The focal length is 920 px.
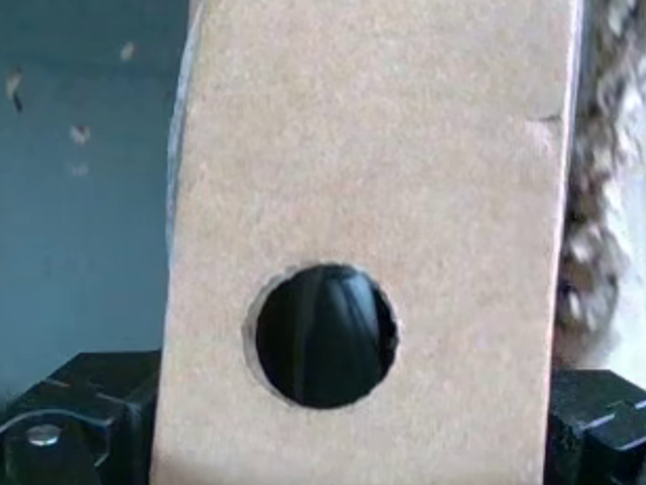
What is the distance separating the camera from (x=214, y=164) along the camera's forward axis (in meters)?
0.121

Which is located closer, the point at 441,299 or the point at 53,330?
the point at 441,299

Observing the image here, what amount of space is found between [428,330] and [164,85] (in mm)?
327

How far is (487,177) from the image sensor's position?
12.0cm

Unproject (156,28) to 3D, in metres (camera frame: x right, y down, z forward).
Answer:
(-0.075, -0.096, 0.412)

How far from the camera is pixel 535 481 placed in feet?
0.388

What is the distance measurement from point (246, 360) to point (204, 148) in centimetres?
2.8

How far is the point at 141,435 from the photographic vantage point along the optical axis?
4.79 inches

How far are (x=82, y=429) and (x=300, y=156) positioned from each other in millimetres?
45

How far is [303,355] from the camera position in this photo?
122 mm

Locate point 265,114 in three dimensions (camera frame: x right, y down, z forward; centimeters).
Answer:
(-0.8, -1.7, 12.1)

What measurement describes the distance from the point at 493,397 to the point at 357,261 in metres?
0.025

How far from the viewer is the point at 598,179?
0.625ft

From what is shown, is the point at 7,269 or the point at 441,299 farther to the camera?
the point at 7,269

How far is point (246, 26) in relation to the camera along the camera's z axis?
0.122 m

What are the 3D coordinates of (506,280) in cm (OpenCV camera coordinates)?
(2.3, 0.5, 11.9)

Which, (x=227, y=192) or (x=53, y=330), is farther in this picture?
(x=53, y=330)

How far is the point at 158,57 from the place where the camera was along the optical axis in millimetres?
414

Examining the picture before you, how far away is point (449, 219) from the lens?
120mm

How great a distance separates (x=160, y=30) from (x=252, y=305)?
0.317 meters

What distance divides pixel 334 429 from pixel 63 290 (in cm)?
33.4
